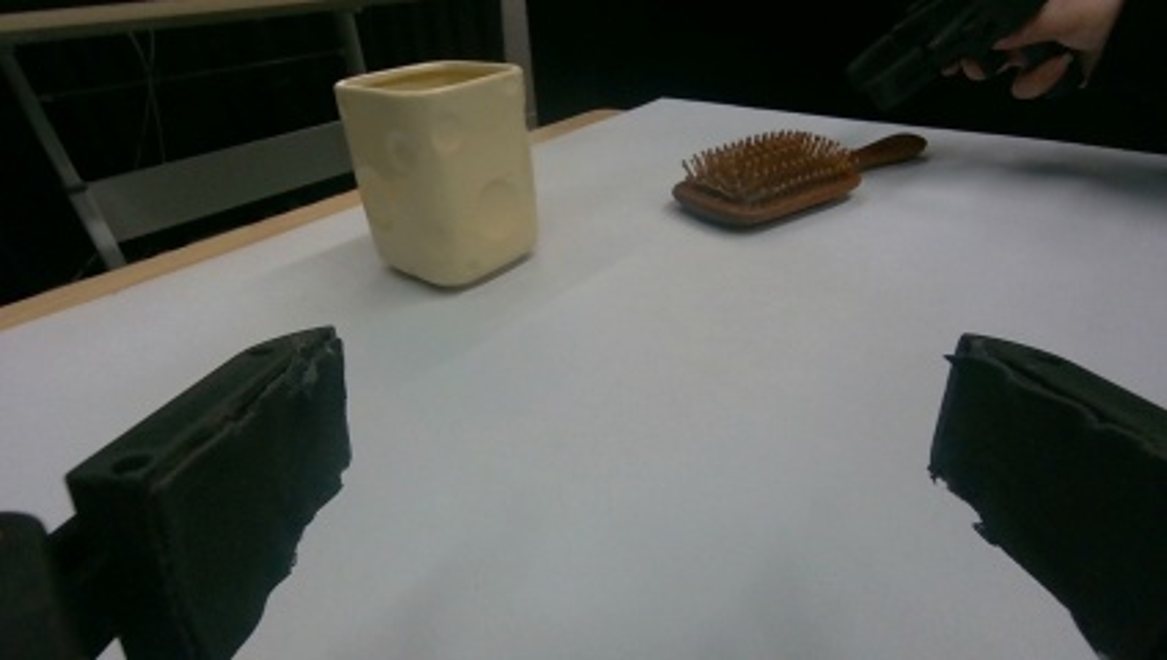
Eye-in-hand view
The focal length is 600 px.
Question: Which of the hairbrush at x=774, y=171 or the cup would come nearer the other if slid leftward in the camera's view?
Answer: the hairbrush

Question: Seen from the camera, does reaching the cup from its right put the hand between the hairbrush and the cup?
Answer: yes

